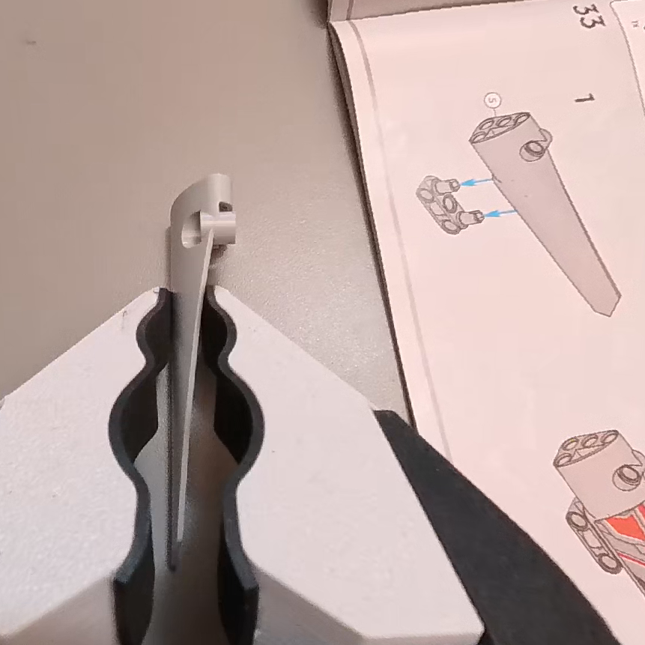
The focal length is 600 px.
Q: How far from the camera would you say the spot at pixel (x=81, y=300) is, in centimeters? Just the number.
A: 14.6
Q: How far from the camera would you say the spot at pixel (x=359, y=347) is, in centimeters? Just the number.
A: 15.7
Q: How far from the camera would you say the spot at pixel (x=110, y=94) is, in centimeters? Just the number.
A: 16.7
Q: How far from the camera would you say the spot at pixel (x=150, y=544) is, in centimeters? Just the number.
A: 7.2
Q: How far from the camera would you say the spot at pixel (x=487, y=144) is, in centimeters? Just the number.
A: 17.9
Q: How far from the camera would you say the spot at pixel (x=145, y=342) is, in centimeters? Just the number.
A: 10.9
